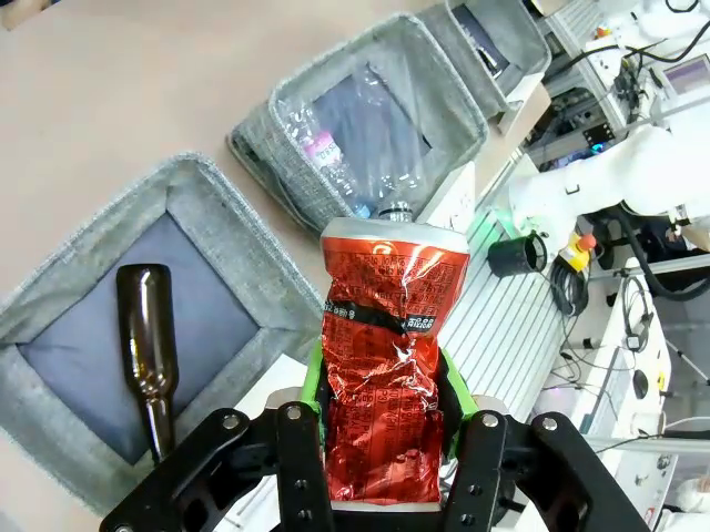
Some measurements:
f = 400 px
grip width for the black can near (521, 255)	7.1 centimeters
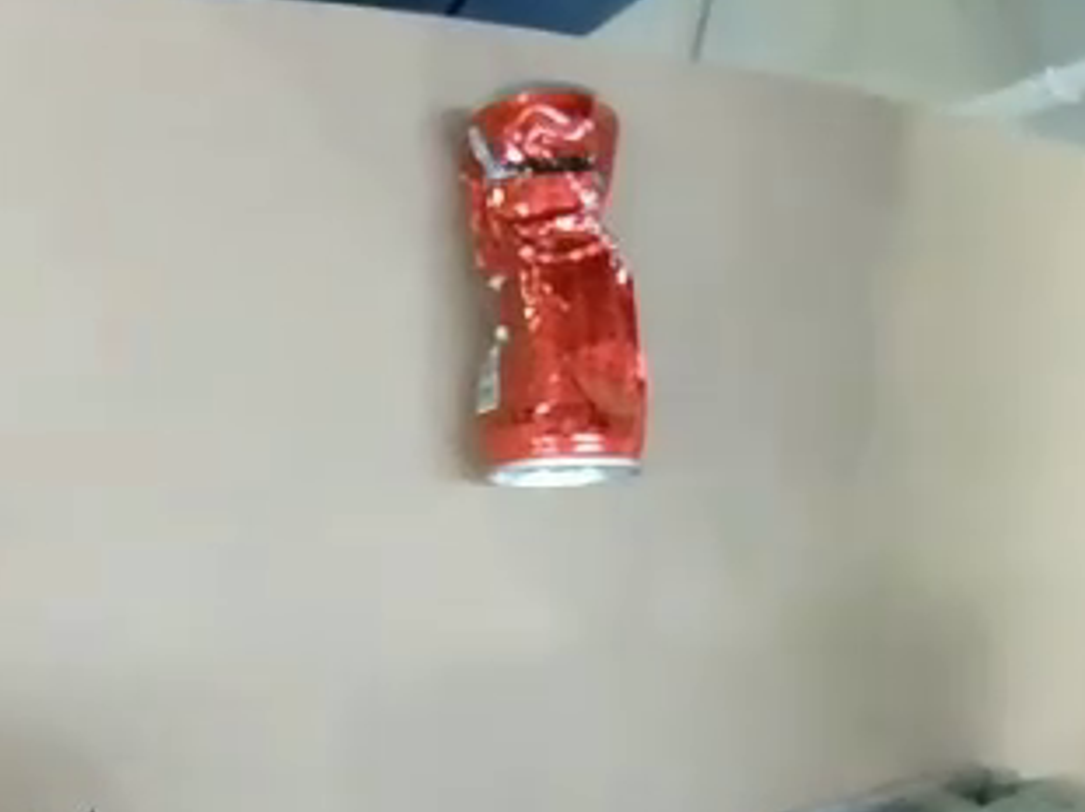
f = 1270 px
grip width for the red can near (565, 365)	4.4 centimeters
